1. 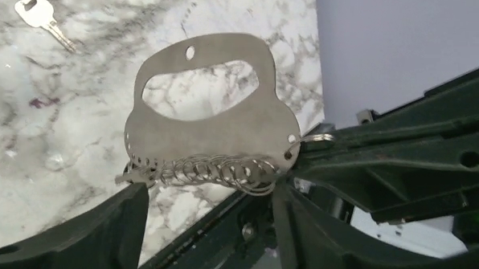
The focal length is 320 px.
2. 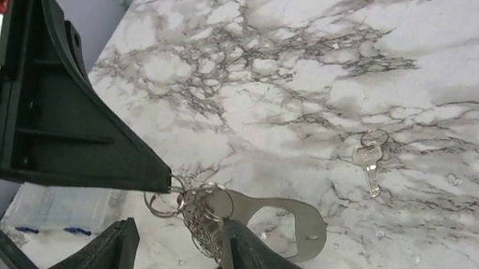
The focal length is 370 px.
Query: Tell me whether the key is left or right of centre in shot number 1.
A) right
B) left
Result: B
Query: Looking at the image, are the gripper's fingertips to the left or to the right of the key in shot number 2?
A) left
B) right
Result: A
